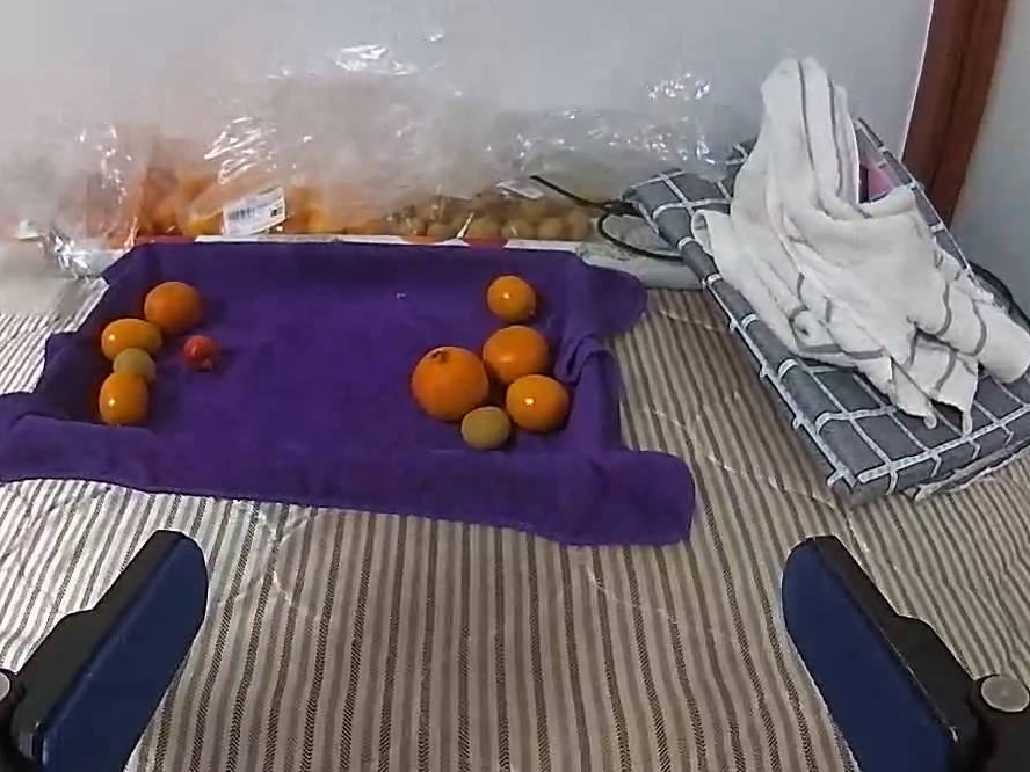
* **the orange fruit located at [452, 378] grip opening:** 4 cm
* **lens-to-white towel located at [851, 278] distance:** 40 cm
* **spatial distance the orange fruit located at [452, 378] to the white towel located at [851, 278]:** 25 cm
